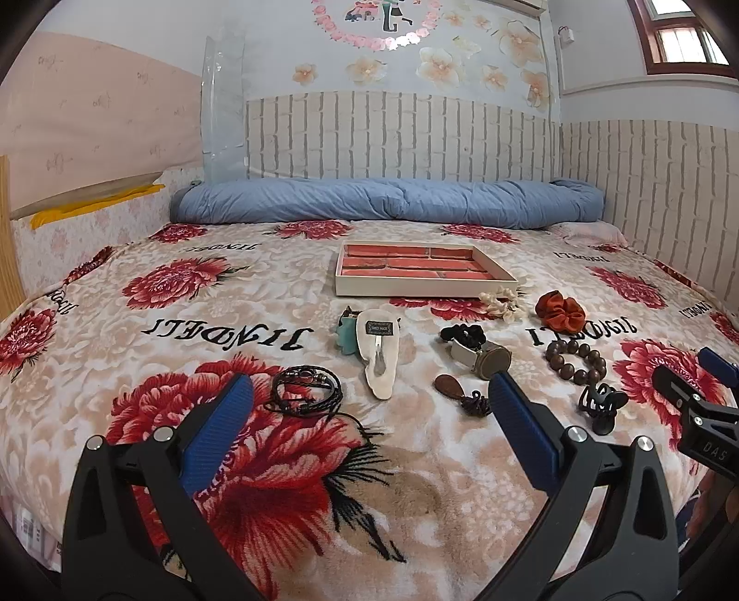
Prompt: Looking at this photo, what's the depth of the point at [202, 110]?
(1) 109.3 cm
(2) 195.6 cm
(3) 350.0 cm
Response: (1)

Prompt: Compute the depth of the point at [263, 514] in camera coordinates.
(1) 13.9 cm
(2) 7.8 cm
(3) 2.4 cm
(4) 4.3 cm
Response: (1)

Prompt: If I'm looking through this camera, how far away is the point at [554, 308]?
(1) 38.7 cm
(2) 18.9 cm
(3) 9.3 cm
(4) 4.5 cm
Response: (1)

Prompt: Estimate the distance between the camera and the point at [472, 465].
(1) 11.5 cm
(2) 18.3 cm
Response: (2)

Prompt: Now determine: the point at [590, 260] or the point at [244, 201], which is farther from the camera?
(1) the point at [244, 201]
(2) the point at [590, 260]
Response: (1)

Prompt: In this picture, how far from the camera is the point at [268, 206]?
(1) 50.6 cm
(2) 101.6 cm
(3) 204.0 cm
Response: (2)

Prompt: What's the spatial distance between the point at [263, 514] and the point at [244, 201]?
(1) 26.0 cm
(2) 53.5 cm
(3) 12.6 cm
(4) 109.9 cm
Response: (4)

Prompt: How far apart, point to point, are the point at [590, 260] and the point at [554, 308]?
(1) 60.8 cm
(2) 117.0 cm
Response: (1)

